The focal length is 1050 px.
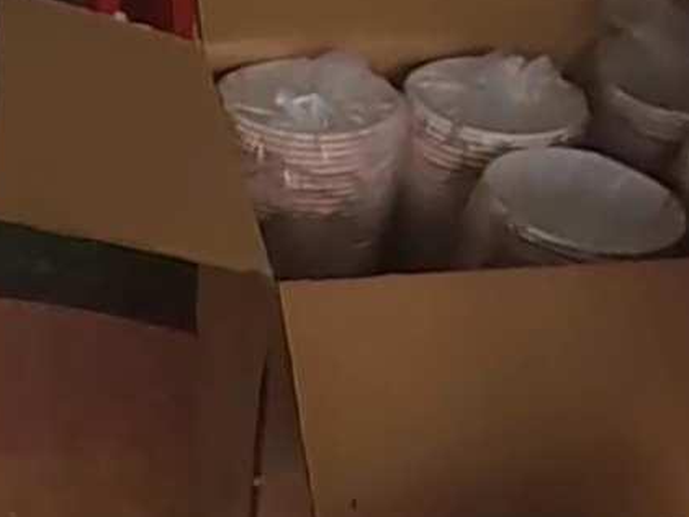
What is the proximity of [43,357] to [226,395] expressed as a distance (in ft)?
0.948

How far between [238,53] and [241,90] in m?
0.099

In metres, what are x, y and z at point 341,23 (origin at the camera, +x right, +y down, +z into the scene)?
(-0.005, -0.285, 1.289)

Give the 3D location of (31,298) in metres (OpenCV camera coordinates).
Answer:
(-0.503, 0.064, 1.659)

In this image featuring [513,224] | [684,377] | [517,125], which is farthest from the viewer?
[517,125]

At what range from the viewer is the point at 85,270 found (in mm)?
1722

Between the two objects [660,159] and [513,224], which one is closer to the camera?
[513,224]

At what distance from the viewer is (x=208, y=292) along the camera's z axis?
63.36 inches

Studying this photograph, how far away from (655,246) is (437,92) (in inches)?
9.92

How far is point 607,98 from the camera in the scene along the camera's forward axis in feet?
3.305

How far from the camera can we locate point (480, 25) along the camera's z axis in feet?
4.422

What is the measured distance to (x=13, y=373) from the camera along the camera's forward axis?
1.539m

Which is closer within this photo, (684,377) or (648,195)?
(684,377)

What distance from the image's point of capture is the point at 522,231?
80.3 centimetres

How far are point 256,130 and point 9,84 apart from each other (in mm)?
276

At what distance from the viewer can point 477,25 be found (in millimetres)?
1345

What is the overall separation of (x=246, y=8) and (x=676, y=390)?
2.480 feet

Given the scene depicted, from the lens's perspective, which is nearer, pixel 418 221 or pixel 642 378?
pixel 642 378

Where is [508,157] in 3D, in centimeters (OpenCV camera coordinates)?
(13.7, -8.4, 89.5)

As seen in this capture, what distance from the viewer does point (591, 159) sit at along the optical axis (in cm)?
91.9

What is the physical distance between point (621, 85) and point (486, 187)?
0.793ft

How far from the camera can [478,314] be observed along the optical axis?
28.04 inches

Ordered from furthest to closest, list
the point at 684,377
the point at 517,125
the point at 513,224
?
1. the point at 517,125
2. the point at 513,224
3. the point at 684,377
